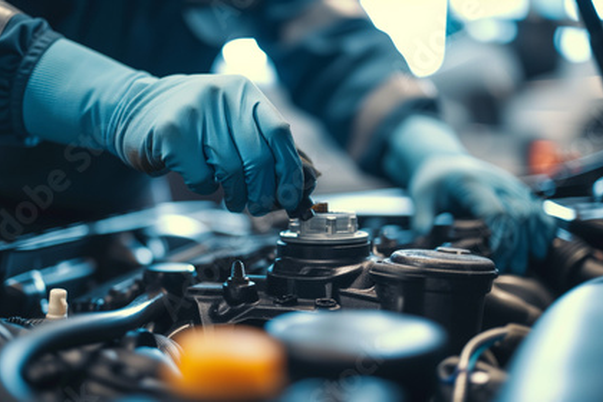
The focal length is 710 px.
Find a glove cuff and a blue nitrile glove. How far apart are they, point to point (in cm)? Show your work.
Glove cuff: at (75, 95), depth: about 55.9 cm
Blue nitrile glove: at (170, 125), depth: about 49.4 cm
Offset in the image plane: about 8.9 cm
Depth offset = 55.9 - 49.4 = 6.5 cm
Straight-line distance = sqrt(offset in the image plane^2 + depth offset^2) = sqrt(8.9^2 + 6.5^2) = 11.0 cm
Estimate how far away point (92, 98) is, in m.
0.560
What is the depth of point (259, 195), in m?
0.519
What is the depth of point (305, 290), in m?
0.441
